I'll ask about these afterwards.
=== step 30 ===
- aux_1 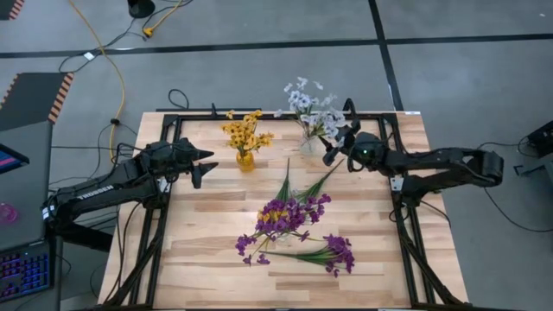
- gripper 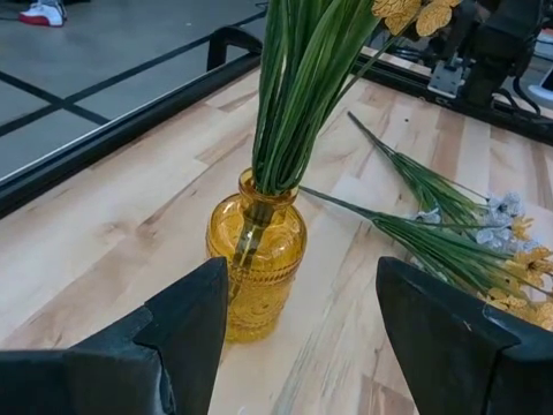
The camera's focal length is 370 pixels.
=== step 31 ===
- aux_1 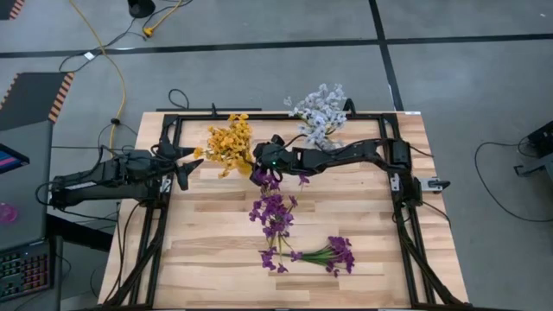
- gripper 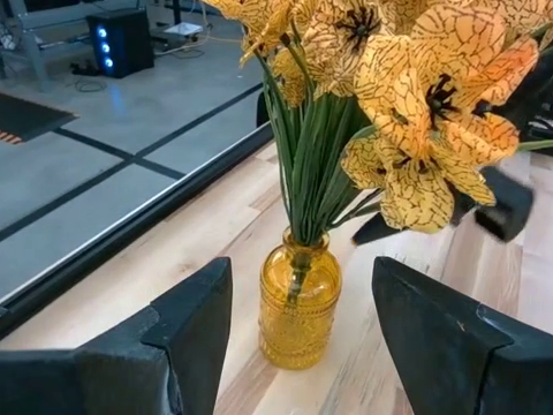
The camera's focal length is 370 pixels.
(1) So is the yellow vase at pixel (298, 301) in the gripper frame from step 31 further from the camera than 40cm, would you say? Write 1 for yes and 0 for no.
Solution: 0
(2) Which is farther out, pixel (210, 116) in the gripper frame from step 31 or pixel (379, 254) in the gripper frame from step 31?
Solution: Pixel (210, 116) in the gripper frame from step 31.
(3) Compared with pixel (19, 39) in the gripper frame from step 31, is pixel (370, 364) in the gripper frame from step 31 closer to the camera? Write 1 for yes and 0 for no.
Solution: 1
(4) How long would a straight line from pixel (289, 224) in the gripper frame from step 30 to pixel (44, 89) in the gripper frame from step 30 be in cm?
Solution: 231.5cm.
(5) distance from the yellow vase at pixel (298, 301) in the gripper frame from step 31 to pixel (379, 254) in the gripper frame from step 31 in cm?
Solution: 20.0cm.
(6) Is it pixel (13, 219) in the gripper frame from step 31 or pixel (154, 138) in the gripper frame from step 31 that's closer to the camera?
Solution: Pixel (13, 219) in the gripper frame from step 31.
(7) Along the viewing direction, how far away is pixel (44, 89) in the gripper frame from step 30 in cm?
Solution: 202.6cm.
